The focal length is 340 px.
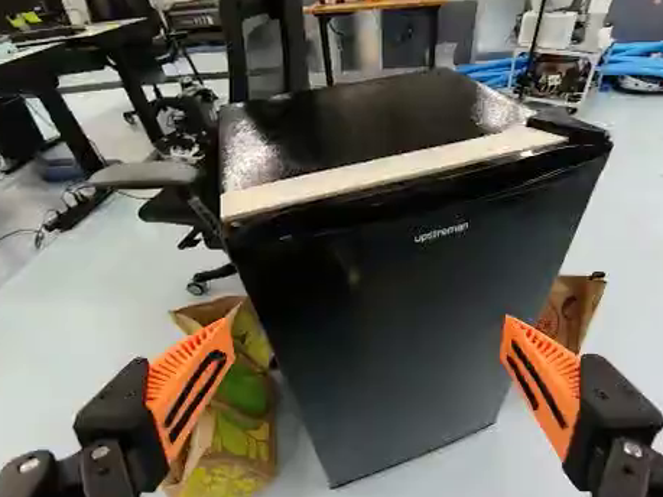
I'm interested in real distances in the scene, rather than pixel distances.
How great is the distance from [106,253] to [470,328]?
69.35 inches

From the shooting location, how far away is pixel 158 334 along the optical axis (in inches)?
51.63

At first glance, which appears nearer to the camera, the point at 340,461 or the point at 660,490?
the point at 660,490

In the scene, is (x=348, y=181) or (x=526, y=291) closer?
(x=348, y=181)

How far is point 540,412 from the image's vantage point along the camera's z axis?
13.2 cm

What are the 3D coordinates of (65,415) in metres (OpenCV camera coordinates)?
(-0.810, 0.513, 1.117)

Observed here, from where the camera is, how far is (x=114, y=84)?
4.188 m

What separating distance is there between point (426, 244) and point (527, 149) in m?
0.169

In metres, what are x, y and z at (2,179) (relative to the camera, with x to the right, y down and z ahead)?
(-2.348, -0.490, 2.650)

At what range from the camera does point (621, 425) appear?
0.318 feet

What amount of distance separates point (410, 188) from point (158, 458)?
0.318 meters

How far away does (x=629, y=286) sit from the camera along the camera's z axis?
1152 millimetres

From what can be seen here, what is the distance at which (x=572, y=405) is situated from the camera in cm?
11.1

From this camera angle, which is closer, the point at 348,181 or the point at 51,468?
the point at 51,468

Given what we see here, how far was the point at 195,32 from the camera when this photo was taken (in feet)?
15.329

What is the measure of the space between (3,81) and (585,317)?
2.154m

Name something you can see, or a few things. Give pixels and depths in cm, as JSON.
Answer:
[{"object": "pale strip", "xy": [386, 172], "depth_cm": 39.1}, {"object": "fridge", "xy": [392, 325], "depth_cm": 48.6}]

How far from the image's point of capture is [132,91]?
6.988 feet
